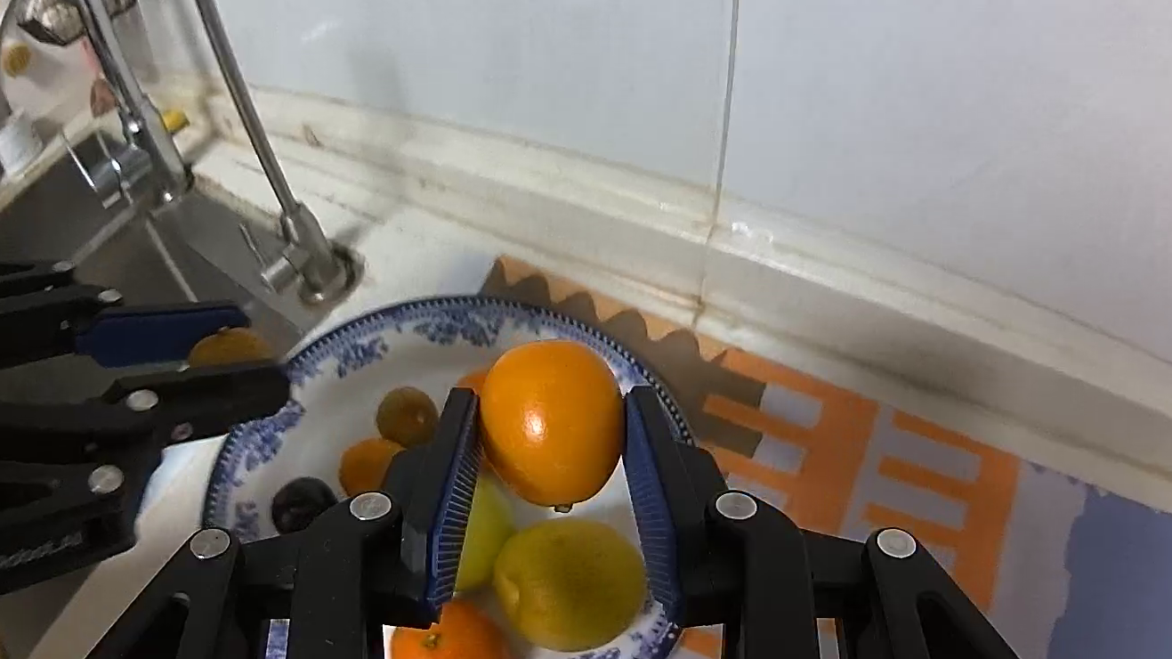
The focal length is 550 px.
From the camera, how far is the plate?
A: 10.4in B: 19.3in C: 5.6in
A
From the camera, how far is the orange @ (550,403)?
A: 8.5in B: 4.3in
B
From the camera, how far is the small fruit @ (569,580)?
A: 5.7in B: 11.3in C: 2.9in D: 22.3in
A
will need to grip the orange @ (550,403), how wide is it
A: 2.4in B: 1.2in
B
